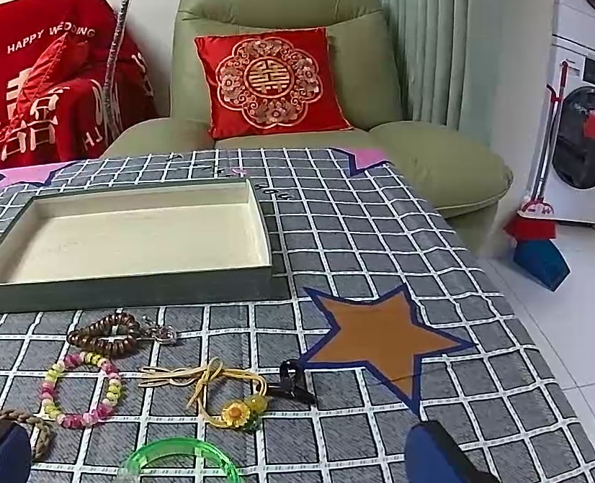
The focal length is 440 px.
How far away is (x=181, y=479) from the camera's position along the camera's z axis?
9.12 inches

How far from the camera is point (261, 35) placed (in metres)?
1.28

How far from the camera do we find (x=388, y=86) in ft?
4.75

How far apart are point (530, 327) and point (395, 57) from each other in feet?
3.43

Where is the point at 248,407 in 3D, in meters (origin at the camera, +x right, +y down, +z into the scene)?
(-0.030, 0.108, 0.273)

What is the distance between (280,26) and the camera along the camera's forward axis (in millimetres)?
1373

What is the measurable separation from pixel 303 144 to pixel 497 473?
3.263ft

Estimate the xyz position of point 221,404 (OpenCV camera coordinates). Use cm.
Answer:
(-5.1, 11.2, 28.7)

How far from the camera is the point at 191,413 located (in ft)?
0.91

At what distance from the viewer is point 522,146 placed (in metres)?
1.37

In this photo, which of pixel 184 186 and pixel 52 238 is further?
pixel 184 186

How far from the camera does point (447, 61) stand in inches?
49.91

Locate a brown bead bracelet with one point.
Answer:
(113, 332)

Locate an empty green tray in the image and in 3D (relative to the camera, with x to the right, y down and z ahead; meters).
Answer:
[120, 293], at (-0.152, 0.043, 0.360)

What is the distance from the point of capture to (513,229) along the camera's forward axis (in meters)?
1.54

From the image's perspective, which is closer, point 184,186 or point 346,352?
point 346,352

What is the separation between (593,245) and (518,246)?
716 mm

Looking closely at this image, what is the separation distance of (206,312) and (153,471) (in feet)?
0.52

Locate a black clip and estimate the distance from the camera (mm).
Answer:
(293,381), 293 mm

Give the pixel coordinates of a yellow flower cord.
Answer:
[228,396]
